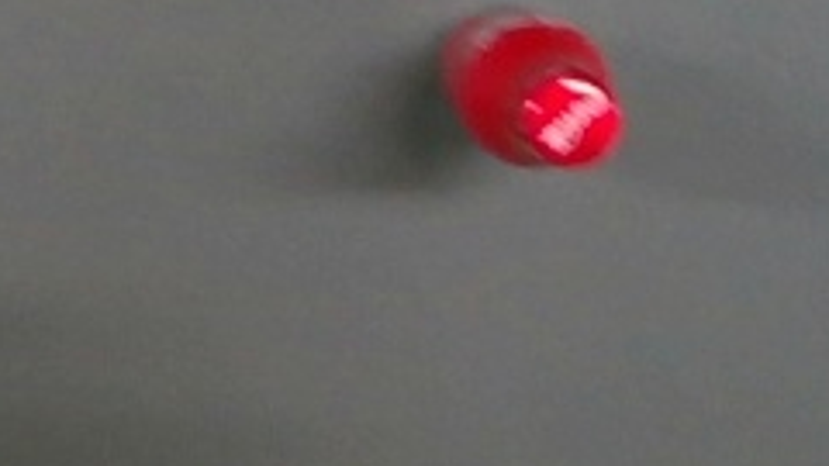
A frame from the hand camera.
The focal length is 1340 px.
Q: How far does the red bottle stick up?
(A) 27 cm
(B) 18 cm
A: (B) 18 cm
